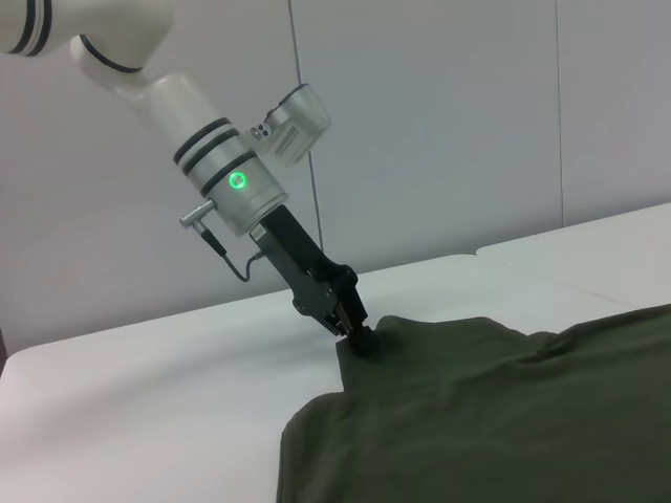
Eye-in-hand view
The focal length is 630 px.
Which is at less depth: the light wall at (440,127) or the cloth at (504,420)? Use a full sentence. In the comparison between the light wall at (440,127) and the cloth at (504,420), the closer to the camera is the cloth.
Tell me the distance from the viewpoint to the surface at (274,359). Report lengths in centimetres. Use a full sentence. The distance between the lens and the surface at (274,359) is 61.9 centimetres.
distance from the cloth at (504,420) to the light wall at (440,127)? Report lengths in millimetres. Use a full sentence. The segment joining the cloth at (504,420) and the light wall at (440,127) has a length of 529 millimetres.
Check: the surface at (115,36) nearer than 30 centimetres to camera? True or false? false
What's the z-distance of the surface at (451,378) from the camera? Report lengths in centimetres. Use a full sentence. From where the picture was taken, the surface at (451,378) is about 50.9 centimetres away.
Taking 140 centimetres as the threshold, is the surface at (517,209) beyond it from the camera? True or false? false
